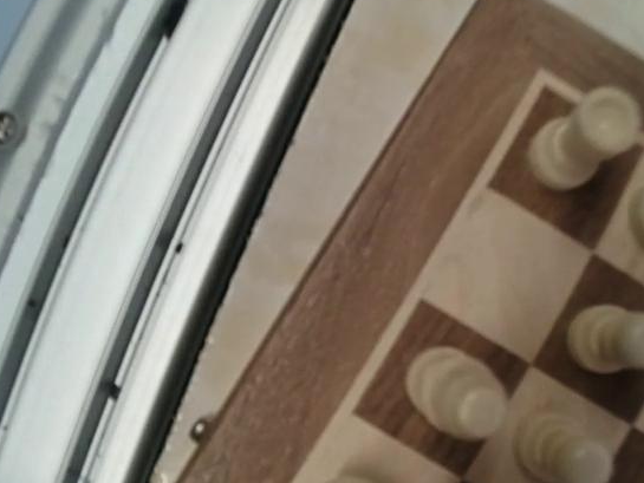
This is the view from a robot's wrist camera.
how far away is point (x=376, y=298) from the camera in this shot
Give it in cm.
Depth: 13.6 cm.
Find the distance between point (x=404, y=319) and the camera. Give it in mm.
It's 135 mm away.
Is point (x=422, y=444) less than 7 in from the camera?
Yes.
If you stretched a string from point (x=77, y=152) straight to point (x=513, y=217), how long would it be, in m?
About 0.121 m, straight-line.
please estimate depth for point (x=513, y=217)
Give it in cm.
I'd estimate 13.7 cm.
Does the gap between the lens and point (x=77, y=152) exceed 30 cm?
No.
